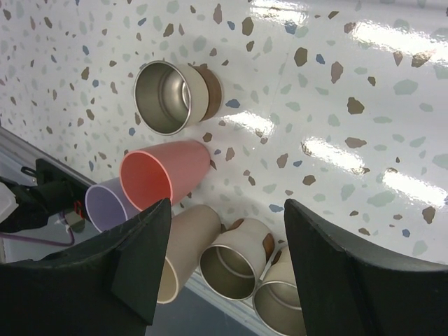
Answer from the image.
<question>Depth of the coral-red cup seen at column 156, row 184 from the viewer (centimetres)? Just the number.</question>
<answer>35.9</answer>
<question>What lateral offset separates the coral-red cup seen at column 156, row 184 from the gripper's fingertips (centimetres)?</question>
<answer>left 9.3</answer>
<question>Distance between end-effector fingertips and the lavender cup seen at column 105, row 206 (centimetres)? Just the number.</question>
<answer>30.5</answer>
